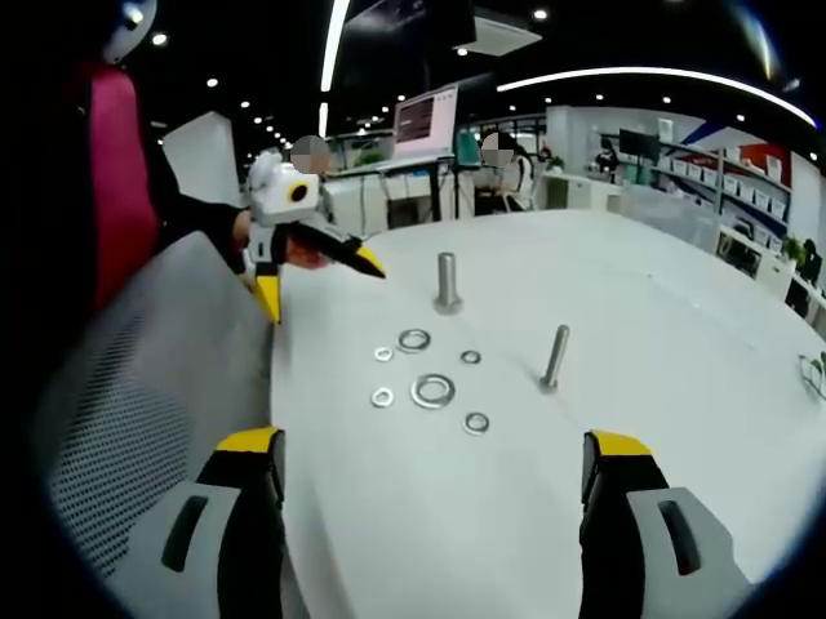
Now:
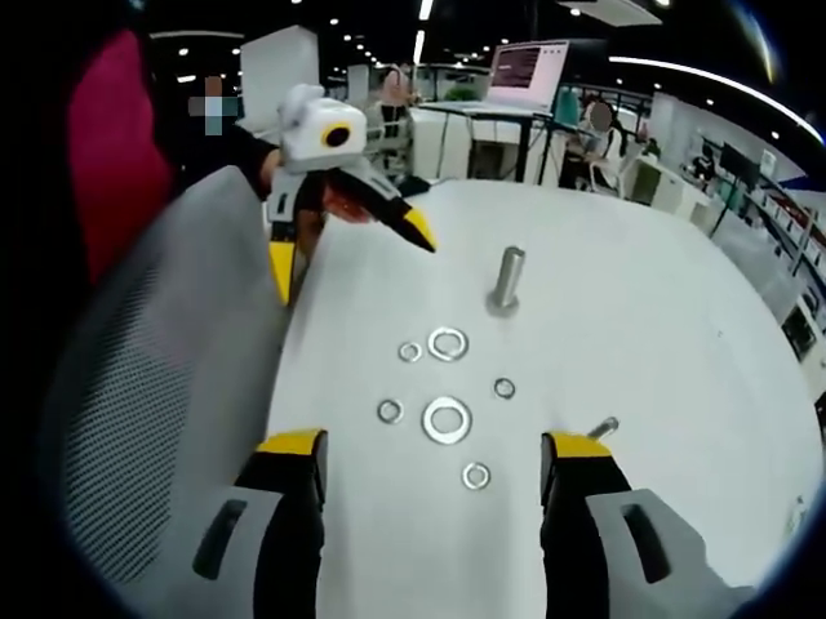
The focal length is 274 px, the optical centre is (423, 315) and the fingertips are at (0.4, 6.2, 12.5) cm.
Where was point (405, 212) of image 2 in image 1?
[357, 249]
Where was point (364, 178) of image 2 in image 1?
[320, 228]
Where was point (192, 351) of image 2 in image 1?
[185, 387]
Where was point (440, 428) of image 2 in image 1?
[428, 398]
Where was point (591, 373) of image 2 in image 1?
[540, 330]
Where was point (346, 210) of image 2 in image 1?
[305, 260]
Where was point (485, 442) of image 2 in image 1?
[471, 398]
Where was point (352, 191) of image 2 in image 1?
[311, 240]
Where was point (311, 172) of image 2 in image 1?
[279, 224]
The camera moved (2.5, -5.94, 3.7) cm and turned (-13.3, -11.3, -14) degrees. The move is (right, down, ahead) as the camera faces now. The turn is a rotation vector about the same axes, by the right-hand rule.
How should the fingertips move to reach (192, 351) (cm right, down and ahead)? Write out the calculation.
In image 1: (185, 387)
Lens distortion: too large to triangulate
Depth by eye ≈ 16.2 cm
Right of the camera ≈ -18.6 cm
Down from the camera ≈ 2.9 cm
Offset = (right, down, depth) - fingertips = (-18.6, 2.9, 16.2) - (0.4, 6.2, 12.5) = (-19.0, -3.3, 3.7) cm
Between the fingers? no
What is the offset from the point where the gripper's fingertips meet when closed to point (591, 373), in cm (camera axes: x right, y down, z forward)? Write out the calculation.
In image 1: (540, 330)
Lens distortion: too large to triangulate
Depth by eye ≈ 21.0 cm
Right of the camera ≈ 15.2 cm
Down from the camera ≈ 5.2 cm
Offset = (right, down, depth) - fingertips = (15.2, 5.2, 21.0) - (0.4, 6.2, 12.5) = (14.8, -1.0, 8.5) cm
Between the fingers? no
